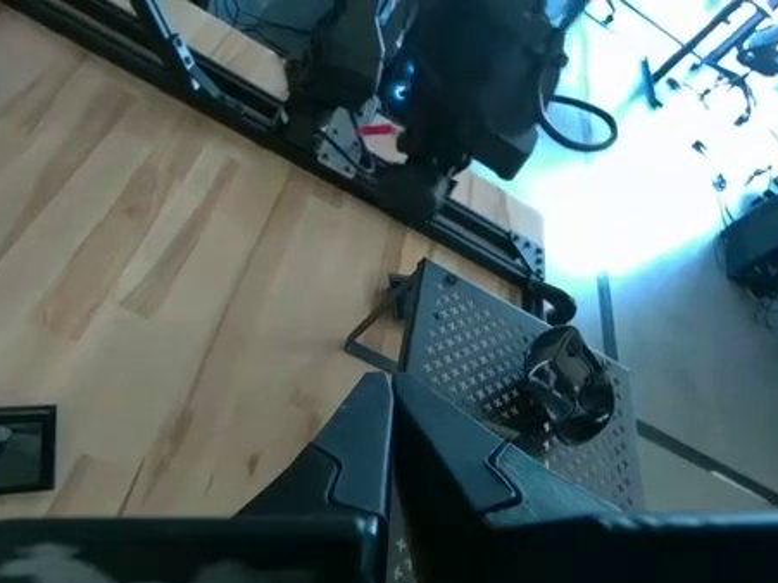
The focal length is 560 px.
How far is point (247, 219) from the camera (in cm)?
60.8
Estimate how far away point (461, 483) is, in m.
0.065
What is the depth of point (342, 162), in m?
0.697
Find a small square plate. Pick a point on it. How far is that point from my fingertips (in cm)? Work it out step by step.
Where the fingertips would meet: at (403, 403), depth ≈ 10.9 cm
Small square plate: at (4, 437), depth ≈ 39.1 cm
Ahead = object depth − fingertip depth = 39.1 − 10.9 = 28.2 cm
Right of the fingertips ≈ -25.3 cm
Down from the fingertips ≈ 7.3 cm
Total distance = √(ahead² + right² + down²) = √(28.2² + (-25.3)² + 7.3²) = 38.6 cm
